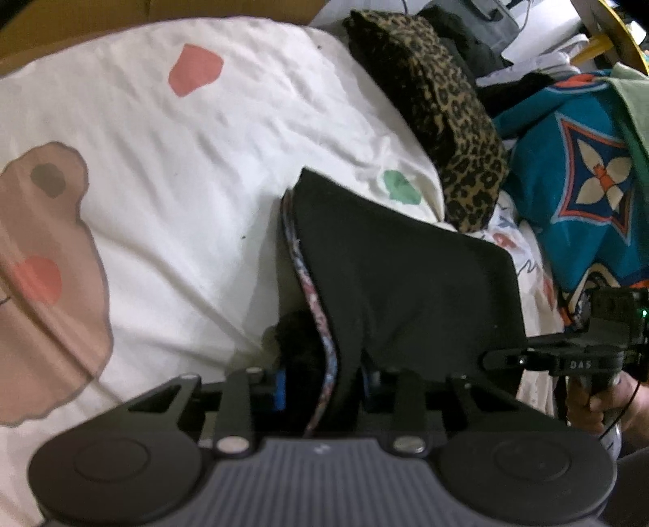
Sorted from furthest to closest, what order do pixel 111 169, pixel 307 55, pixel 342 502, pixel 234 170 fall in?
pixel 307 55 > pixel 234 170 > pixel 111 169 > pixel 342 502

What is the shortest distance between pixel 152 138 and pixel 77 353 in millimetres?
150

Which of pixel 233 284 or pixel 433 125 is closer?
pixel 233 284

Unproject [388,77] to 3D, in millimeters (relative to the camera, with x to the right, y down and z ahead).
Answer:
(77, -248, 288)

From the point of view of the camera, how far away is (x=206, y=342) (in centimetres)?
16.7

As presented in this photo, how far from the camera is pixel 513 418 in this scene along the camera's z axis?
6.2cm

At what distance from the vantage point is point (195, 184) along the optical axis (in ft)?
0.604

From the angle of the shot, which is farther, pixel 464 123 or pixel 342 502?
pixel 464 123

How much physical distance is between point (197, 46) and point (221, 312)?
25.3cm

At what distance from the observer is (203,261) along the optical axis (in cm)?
17.7

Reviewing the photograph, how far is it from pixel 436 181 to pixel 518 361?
200mm

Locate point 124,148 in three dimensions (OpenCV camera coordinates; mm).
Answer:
(-135, -95, 157)

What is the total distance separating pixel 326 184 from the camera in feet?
0.653

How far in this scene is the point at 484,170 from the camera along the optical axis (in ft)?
1.059

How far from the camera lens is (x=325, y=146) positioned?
0.252 metres

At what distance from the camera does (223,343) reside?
0.563 feet

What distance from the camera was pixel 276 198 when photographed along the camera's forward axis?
8.51 inches

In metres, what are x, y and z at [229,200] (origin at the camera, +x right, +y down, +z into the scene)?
(-0.064, -0.060, 0.195)

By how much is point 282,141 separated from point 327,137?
0.156 ft

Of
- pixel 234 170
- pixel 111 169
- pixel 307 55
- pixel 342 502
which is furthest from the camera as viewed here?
pixel 307 55

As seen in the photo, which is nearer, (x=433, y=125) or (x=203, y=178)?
(x=203, y=178)

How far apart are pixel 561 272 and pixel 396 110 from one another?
0.386 meters

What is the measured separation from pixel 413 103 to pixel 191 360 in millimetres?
325
